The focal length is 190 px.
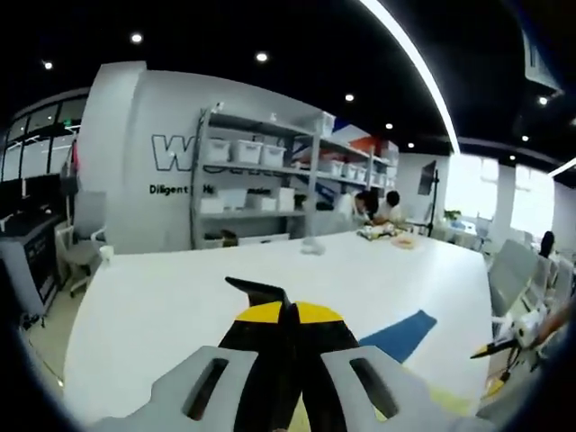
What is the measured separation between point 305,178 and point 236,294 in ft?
9.445

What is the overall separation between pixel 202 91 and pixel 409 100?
3663 mm

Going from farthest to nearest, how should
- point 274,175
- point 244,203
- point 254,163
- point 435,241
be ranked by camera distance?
point 274,175
point 244,203
point 254,163
point 435,241

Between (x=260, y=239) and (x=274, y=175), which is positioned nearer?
(x=260, y=239)

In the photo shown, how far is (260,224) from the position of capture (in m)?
2.837

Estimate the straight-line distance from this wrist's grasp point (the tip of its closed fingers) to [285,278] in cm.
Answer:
61.9

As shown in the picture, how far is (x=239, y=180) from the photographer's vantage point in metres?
2.628

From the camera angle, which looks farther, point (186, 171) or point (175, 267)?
point (186, 171)

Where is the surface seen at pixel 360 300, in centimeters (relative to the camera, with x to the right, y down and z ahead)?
(23.7, 29.2, 58.5)

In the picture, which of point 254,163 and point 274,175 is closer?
point 254,163

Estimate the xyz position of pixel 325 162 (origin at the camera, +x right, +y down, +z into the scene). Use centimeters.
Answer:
(54.9, -86.4, 301.3)

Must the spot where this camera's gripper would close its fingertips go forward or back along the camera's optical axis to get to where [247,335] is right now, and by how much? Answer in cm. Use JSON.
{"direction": "back", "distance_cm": 5.5}

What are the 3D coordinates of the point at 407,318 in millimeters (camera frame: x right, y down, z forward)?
(365, 325, 460)

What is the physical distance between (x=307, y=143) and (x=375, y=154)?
2542 millimetres

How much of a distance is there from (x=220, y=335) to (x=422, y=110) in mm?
4652

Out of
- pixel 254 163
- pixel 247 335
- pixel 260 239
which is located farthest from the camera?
pixel 254 163

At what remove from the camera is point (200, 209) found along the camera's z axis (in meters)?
1.830

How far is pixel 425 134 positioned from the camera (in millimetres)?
4118

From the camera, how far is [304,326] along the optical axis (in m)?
0.076

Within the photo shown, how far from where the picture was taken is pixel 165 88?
1.672 meters

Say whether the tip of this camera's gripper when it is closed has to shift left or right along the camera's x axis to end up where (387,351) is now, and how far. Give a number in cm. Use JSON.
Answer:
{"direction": "right", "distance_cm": 23.7}

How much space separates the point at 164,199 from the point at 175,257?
1.733 m

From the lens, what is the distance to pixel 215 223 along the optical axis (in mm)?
2399

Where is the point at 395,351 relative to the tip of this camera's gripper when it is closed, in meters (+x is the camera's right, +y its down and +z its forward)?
(0.260, 0.286, 0.207)

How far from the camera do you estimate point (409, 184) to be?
15.479 feet

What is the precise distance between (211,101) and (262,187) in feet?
4.962

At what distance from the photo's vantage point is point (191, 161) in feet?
7.091
